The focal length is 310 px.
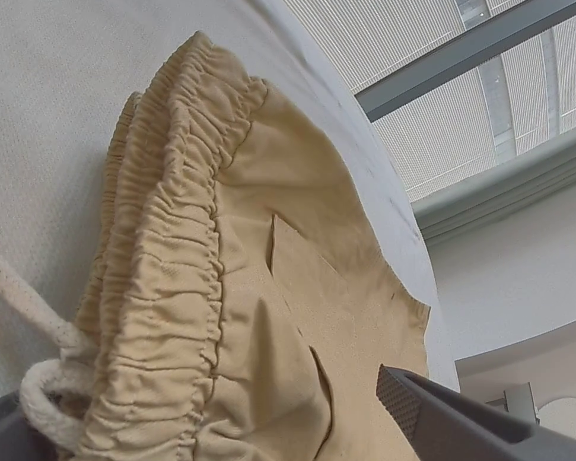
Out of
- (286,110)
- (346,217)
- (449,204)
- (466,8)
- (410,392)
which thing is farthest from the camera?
(449,204)

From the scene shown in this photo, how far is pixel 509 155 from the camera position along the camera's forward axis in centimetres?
160.1

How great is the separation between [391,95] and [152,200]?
1462 mm

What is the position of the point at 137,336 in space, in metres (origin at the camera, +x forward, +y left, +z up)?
(0.056, 0.030, -0.022)

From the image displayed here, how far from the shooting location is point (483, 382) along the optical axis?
2.004m

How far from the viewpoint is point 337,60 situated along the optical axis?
125.1 centimetres

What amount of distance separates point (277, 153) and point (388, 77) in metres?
1.465

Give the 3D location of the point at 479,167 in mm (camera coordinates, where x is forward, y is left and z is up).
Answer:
(1680, -1125, 352)

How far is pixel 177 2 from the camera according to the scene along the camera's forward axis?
21.8 cm

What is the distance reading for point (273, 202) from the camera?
0.141m

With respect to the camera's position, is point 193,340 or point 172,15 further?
point 172,15

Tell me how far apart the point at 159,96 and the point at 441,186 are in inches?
77.84

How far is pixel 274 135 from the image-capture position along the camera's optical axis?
11.4 cm

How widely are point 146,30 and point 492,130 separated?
5.910 ft

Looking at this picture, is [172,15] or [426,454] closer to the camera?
[426,454]

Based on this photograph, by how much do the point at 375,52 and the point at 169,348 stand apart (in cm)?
147.9

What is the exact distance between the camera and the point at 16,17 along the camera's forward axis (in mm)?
89

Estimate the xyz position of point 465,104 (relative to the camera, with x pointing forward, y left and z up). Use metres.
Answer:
(1.353, -0.876, 0.587)

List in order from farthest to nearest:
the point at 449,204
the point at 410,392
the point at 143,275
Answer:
the point at 449,204 → the point at 410,392 → the point at 143,275

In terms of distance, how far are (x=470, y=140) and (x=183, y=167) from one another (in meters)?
1.823

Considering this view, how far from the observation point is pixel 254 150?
0.109 m

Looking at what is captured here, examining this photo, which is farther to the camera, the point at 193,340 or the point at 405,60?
the point at 405,60

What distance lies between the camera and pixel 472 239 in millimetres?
1889
